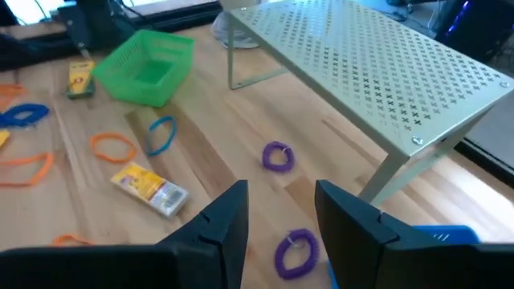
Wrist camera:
which direction should the robot hand go, and how much, to face the blue basket at [458, 235] straight on
Give it in m. Right by 0.187 m, then down by 0.122 m
Estimate the camera's range to the blue basket at [458, 235]. Give it in m. Around 0.260 m
